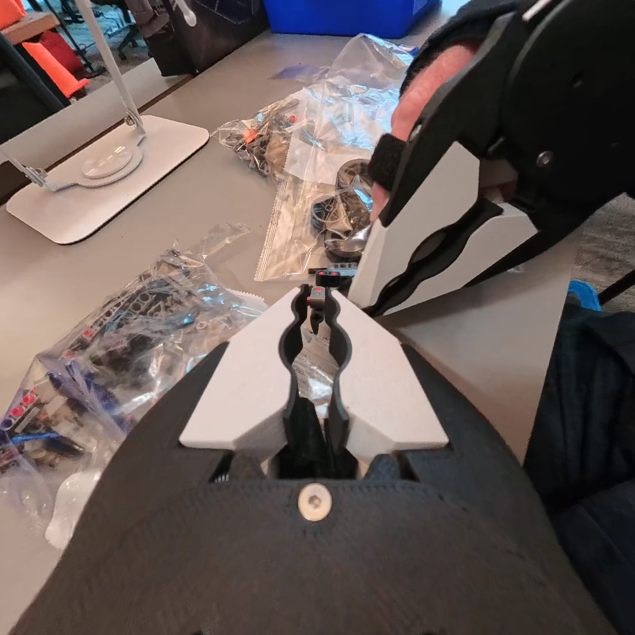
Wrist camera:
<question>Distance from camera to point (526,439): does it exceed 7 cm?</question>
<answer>yes</answer>
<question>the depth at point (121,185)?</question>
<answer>approximately 31.5 cm</answer>
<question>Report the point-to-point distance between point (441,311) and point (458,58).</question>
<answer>approximately 13.3 cm</answer>
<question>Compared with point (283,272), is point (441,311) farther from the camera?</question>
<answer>no</answer>
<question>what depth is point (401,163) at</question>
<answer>approximately 11.2 cm</answer>
